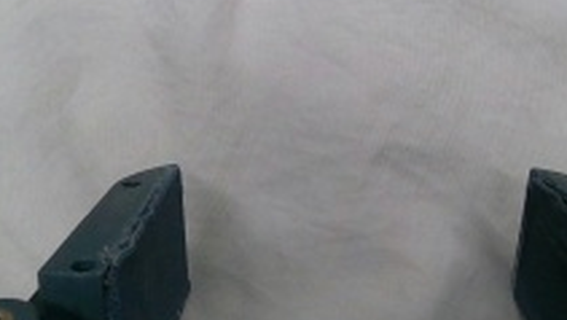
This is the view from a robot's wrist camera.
For the spot at pixel (509,256) and the spot at pixel (170,184), how much farther from the camera is the first?
=> 27 millimeters
depth of the spot at pixel (385,146)
=> 153 millimeters
Depth estimate for the spot at pixel (227,227), please.
=> 148 millimeters
